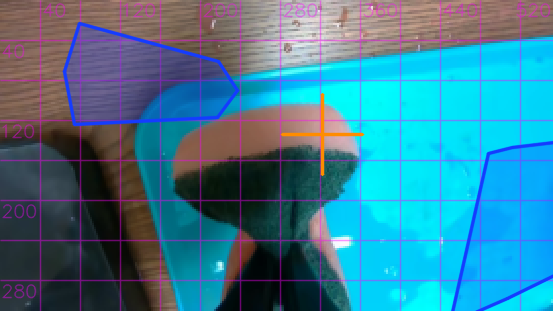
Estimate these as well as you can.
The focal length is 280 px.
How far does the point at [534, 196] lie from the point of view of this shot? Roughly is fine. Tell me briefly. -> Somewhere near 27 cm.
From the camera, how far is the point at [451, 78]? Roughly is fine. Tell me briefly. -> It's roughly 23 cm from the lens.
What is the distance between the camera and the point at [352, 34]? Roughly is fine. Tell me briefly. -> The camera is 21 cm from the point at [352, 34].
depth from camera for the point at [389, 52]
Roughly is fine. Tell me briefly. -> About 22 cm.
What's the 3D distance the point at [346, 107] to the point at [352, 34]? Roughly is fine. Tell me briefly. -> About 6 cm apart.
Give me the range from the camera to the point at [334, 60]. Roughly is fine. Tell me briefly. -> It's about 22 cm away.
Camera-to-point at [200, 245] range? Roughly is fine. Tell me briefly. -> I'd say 24 cm.
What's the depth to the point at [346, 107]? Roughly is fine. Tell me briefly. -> Around 23 cm.
